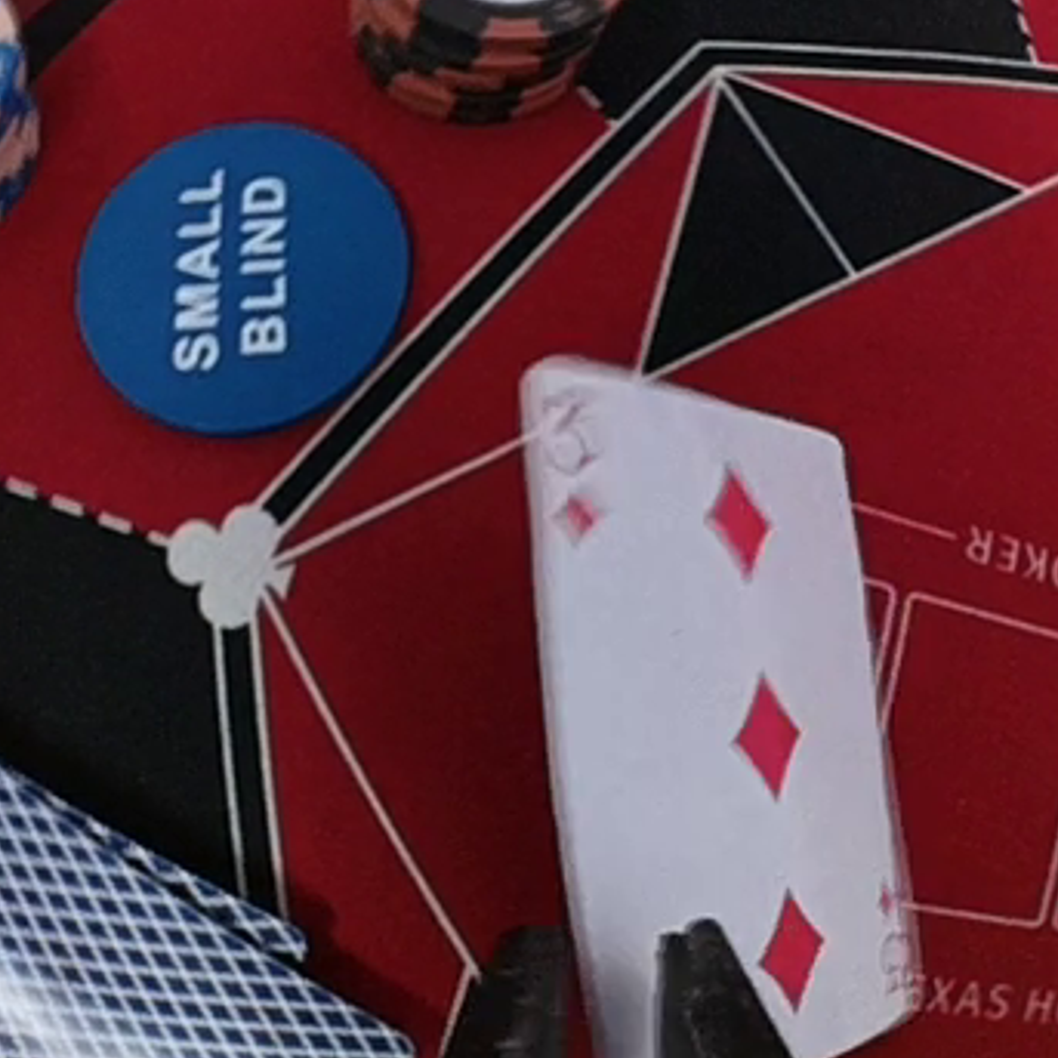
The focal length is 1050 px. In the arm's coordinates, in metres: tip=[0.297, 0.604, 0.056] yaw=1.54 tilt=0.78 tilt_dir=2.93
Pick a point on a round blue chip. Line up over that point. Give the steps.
Round blue chip: at (245, 263)
Spot straight below the gripper: (610, 964)
Error right in the picture ~ -0.046 m
Error up in the picture ~ 0.088 m
Picture right, in the arm's axes = (cos(yaw), sin(yaw)) = (cos(1.54), sin(1.54)) = (0.031, 1.000)
Picture up, in the arm's axes = (-sin(yaw), cos(yaw)) = (-1.000, 0.031)
Move = error right * picture right + error up * picture up = -0.046 * (0.031, 1.000) + 0.088 * (-1.000, 0.031) = (-0.089, -0.043) m
Target = tip + move = (0.297, 0.604) + (-0.089, -0.043) = (0.208, 0.561) m
Distance to move = sqrt((-0.089)**2 + (-0.043)**2) = 0.099 m
Already lined up (within 0.02 m)? 0.099 >= 0.02, so no
